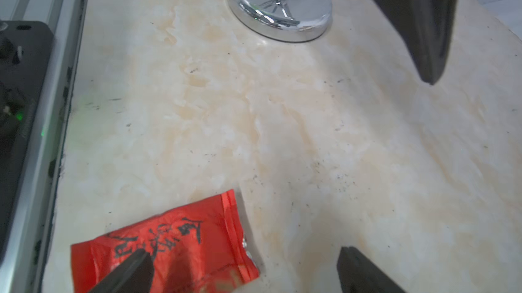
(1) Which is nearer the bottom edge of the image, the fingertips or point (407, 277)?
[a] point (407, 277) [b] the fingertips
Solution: a
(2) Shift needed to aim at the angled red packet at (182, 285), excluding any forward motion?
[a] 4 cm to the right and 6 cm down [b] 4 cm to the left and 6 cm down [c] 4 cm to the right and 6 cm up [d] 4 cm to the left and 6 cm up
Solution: b
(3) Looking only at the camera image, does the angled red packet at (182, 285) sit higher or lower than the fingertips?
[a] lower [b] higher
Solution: a
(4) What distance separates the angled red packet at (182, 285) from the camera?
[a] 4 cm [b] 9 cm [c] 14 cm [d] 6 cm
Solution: c
